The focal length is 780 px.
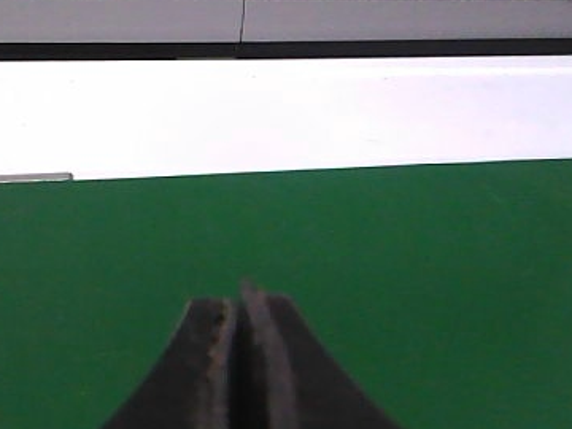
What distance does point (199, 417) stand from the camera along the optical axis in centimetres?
8.1

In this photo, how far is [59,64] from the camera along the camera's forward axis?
0.536 metres

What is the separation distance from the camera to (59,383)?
0.978 feet

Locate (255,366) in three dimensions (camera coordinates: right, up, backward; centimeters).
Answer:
(-0.4, -2.0, -10.6)

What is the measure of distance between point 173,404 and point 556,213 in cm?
33.7

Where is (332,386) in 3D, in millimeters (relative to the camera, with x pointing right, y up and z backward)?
(5, -19, -89)

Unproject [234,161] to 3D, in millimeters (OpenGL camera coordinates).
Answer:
(-33, 34, -489)

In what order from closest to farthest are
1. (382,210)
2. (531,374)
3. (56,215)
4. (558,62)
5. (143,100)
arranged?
(531,374) → (56,215) → (382,210) → (143,100) → (558,62)

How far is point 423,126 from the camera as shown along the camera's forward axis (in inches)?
20.92

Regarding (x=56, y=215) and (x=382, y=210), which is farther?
(x=382, y=210)

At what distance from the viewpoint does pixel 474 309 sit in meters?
0.344

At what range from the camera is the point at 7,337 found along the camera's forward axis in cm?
30.9

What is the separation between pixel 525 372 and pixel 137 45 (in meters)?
0.355

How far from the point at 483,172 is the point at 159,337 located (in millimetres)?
189

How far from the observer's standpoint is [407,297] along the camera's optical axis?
34.4 centimetres

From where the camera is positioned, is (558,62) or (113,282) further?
(558,62)

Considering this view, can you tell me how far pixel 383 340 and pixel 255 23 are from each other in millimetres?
297

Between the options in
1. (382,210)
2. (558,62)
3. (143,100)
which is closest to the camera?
(382,210)

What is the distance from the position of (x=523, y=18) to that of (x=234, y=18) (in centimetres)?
21.5

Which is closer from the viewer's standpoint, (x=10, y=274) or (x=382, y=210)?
(x=10, y=274)

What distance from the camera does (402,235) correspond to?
1.209 ft

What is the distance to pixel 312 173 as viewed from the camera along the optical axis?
390mm

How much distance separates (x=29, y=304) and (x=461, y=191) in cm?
21.2
